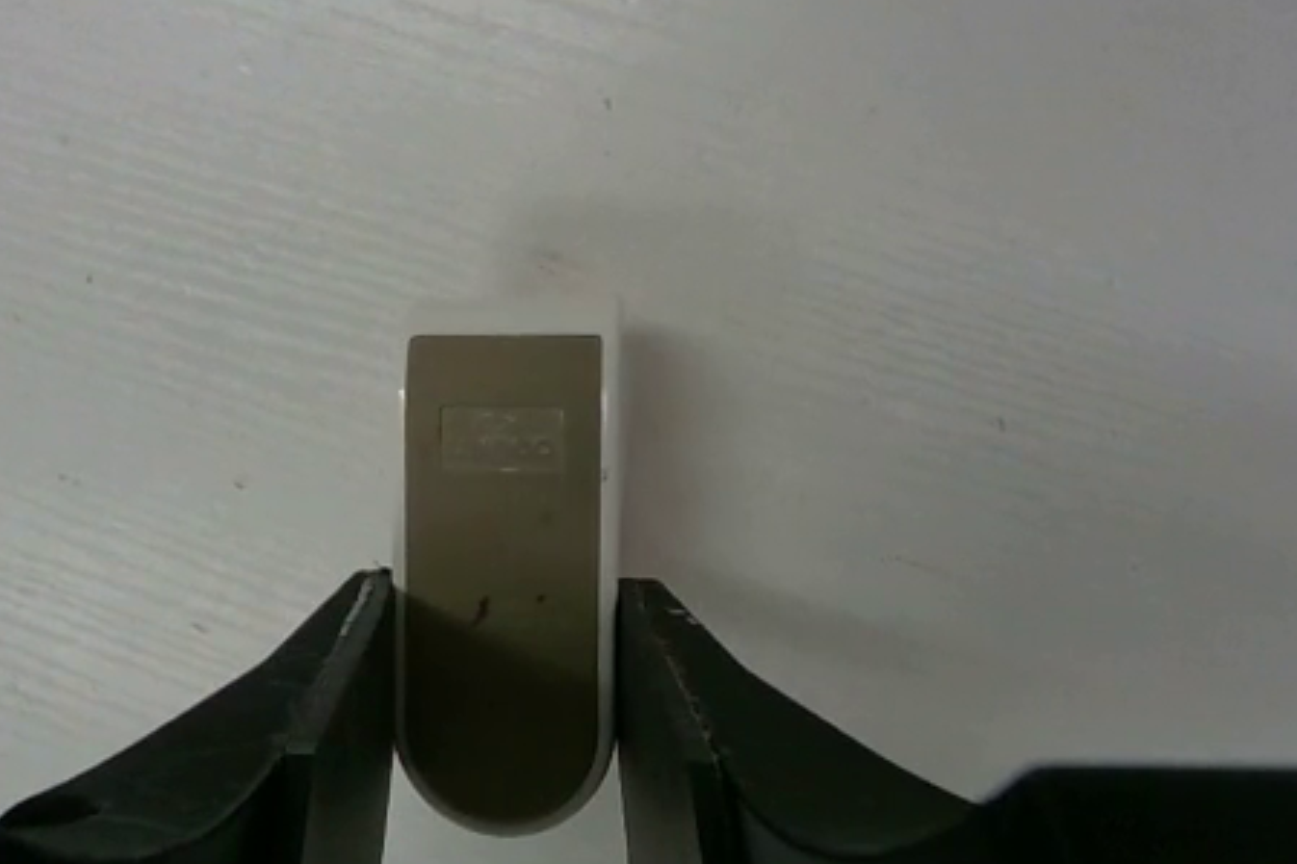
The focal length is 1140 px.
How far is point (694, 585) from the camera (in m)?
0.17
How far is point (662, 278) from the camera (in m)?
0.16
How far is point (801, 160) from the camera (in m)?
0.16
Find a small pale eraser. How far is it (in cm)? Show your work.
Location: (509, 486)
Edge pixels: (500, 830), (513, 302)
Size in pixels = √((513 − 500)² + (830 − 302)²) = 528 px
Physical size ≈ 6.3 cm
Distance from the camera = focal length × physical size / size in pixels = 1140 × 6.3 / 528 = 13.6 cm
